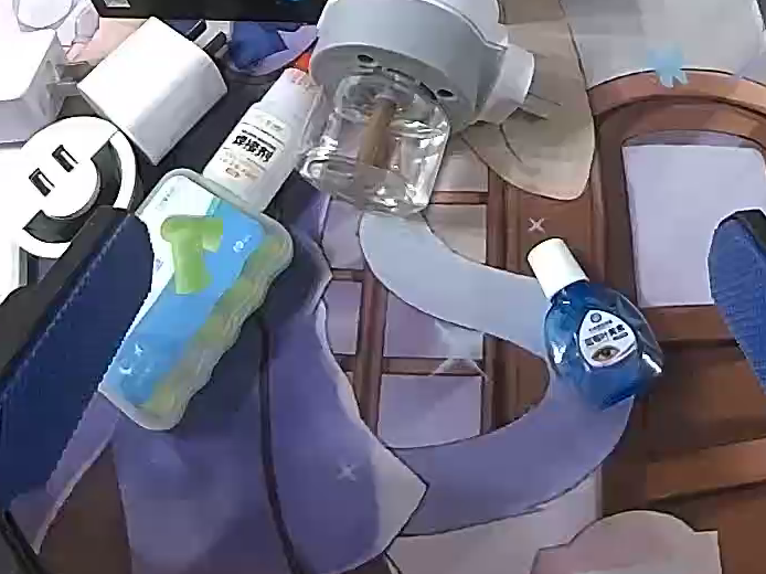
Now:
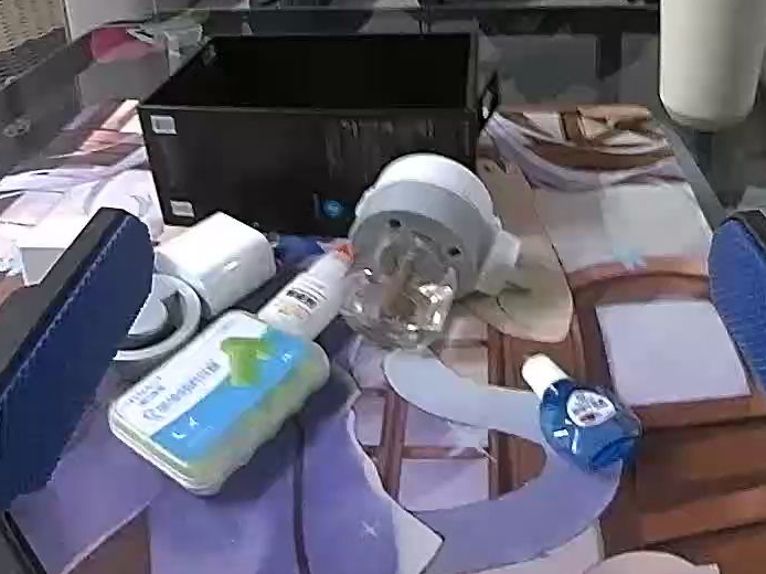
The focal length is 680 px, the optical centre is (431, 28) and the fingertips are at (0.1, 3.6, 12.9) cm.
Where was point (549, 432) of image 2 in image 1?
[555, 351]
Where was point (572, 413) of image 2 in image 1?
[584, 344]
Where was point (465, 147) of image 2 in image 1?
out of view
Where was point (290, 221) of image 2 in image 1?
[245, 5]
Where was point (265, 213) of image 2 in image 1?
out of view
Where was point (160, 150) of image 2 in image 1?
out of view
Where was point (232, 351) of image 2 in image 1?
[175, 239]
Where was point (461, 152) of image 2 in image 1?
out of view
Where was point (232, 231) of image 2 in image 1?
[169, 50]
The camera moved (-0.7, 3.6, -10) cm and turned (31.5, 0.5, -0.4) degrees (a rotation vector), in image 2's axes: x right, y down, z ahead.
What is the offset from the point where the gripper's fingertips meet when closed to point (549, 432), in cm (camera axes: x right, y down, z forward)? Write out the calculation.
In image 1: (555, 351)
Lens distortion: large, but it mostly cancels out here
Without the rotation = (555, 351) rotated by (-31.5, -0.5, 0.4) degrees = (622, 1071)
Disparity in y = 1071 - 432 = 639 px
Pixels from centre = 1071 - 28 = 1043 px
Depth = (focal length · move down - pixels from centre · move ahead) / disparity = (680 · 3.6 - 1043 · (-10)) / 639 = (2448 - (-10430)) / 639 = 12878 / 639 = 20.2 cm
Right of the camera ≈ 4.0 cm
Down from the camera ≈ 13.9 cm
From the fingertips = (right, down, depth) - fingertips = (4.0, 13.9, 20.2) - (0.1, 3.6, 12.9) = (3.9, 10.3, 7.3) cm
If I closed now, would that point be between the fingertips? no
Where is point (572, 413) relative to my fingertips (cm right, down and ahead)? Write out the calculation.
In image 1: (584, 344)
Lens distortion: large, but it mostly cancels out here
Without the rotation = (584, 344) rotated by (-31.5, -0.5, 0.4) degrees = (668, 1052)
Disparity in y = 1052 - 413 = 639 px
Pixels from centre = 1052 - 28 = 1024 px
Depth = (focal length · move down - pixels from centre · move ahead) / disparity = (680 · 3.6 - 1024 · (-10)) / 639 = (2448 - (-10240)) / 639 = 12688 / 639 = 19.9 cm
Right of the camera ≈ 4.7 cm
Down from the camera ≈ 12.9 cm
From the fingertips = (right, down, depth) - fingertips = (4.7, 12.9, 19.9) - (0.1, 3.6, 12.9) = (4.6, 9.3, 7.0) cm
If I closed now, would that point be between the fingertips? no
